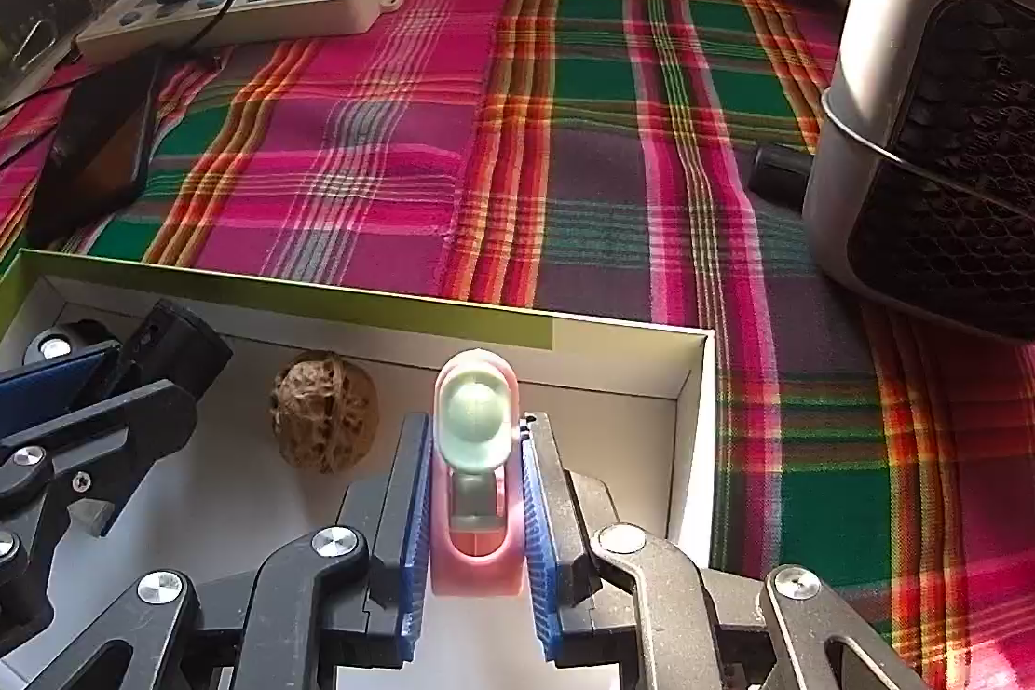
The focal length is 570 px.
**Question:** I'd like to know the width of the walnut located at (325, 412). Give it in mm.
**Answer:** Just about 27 mm.

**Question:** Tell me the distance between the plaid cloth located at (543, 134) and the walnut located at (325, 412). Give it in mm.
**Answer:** Roughly 143 mm.

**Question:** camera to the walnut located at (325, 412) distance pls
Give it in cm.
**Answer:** It's about 13.4 cm away.

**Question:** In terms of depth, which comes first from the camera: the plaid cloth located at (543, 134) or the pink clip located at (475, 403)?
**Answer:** It looks like the pink clip is nearer.

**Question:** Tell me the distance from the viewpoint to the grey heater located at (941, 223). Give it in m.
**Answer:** Roughly 0.117 m.

